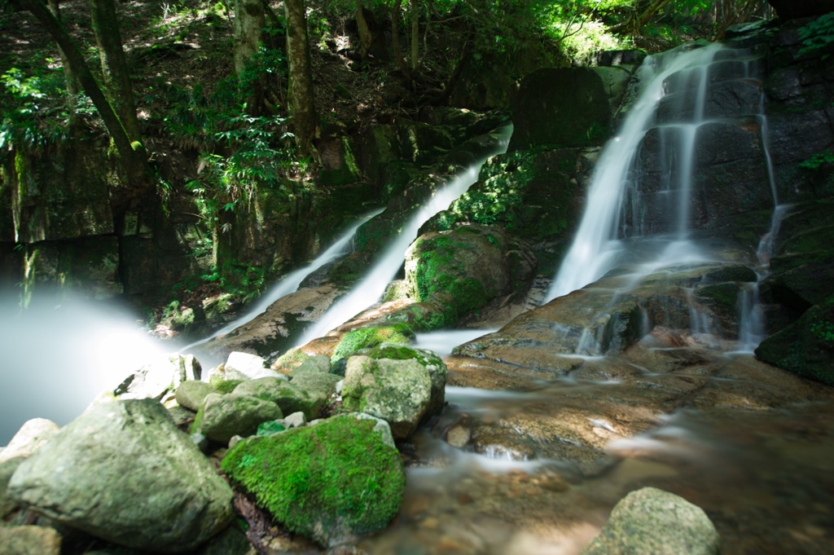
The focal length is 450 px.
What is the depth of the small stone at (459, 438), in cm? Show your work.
Opposite edges: (445, 436), (471, 436)
True span ≈ 17.7 cm
Span in the image = 471 - 445 = 26 px
Distance = focal length × true span / span in the image = 450 × 17.7 / 26 = 306.3 cm
